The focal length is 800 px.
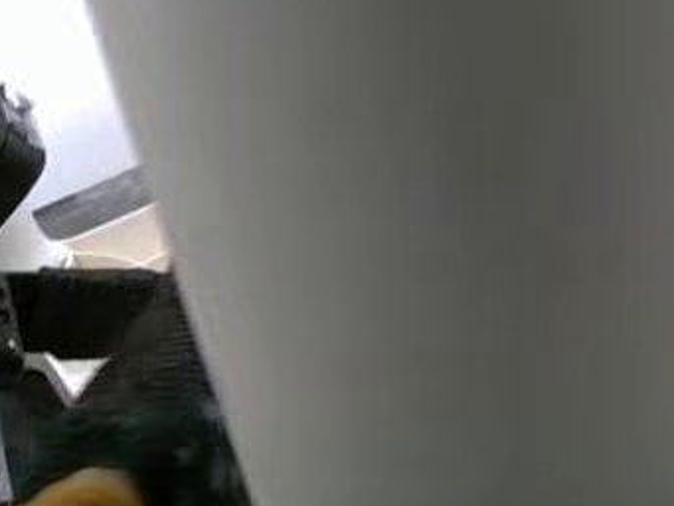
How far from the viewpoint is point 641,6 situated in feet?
0.132

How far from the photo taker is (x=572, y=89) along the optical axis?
0.042 metres

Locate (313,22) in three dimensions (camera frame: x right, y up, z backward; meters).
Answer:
(-0.001, 0.013, -0.044)

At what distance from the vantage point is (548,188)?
4.5 centimetres

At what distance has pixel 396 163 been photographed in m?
0.046

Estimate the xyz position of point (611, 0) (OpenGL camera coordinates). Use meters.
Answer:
(0.015, 0.013, -0.040)

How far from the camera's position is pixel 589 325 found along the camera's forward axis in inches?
1.95

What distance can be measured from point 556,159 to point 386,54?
0.011m

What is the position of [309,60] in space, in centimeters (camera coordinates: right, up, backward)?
(-0.1, 1.1, -4.5)

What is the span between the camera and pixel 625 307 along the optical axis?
49 millimetres

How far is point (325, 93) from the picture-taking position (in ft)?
0.149

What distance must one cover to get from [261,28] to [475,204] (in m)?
0.016

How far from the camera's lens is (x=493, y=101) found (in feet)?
0.142

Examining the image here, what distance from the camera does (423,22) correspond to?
1.65 inches
